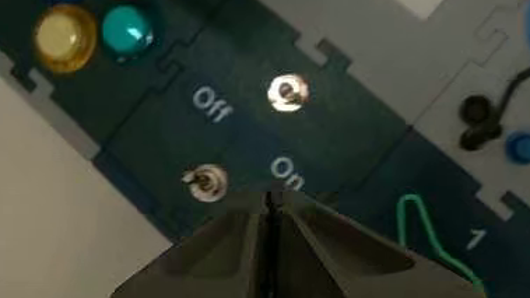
width of the yellow button at (62, 38):
2.9 cm.
